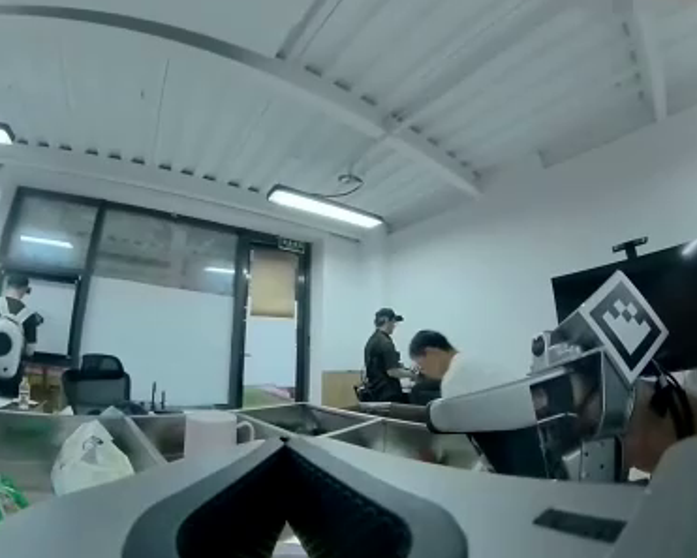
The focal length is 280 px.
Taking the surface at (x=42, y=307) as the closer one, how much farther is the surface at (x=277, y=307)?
1.66 m

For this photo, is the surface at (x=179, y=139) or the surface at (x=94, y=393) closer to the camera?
the surface at (x=94, y=393)

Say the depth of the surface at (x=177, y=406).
2.34 m

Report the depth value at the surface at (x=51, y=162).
1.66 m

